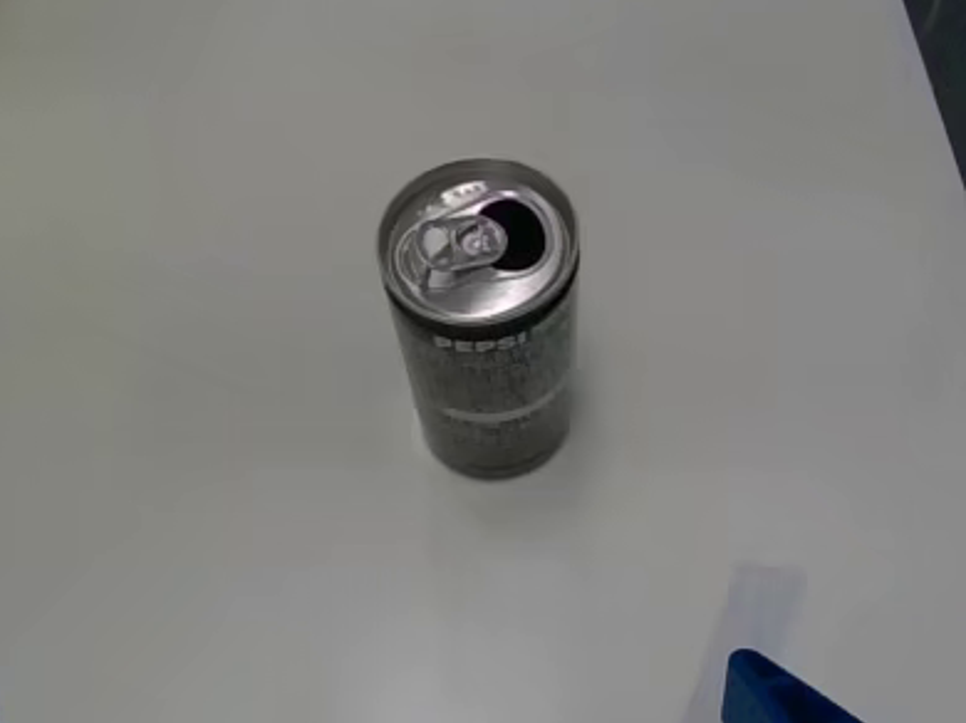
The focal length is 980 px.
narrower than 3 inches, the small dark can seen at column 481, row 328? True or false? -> True.
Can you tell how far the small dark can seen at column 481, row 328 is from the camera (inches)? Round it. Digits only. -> 10
